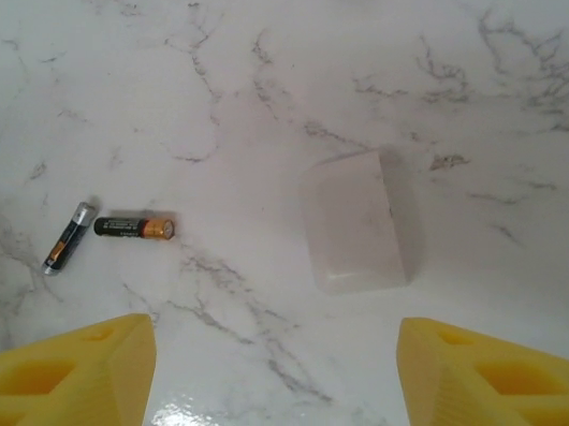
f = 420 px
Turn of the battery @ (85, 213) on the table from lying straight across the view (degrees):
57
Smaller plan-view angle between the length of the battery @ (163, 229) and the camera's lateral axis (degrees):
1
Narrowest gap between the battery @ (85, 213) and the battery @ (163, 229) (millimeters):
10
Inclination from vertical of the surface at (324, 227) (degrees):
90
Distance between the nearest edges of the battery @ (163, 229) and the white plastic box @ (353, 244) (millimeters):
65
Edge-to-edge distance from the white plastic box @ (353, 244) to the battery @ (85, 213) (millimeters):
114
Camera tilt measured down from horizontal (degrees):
70
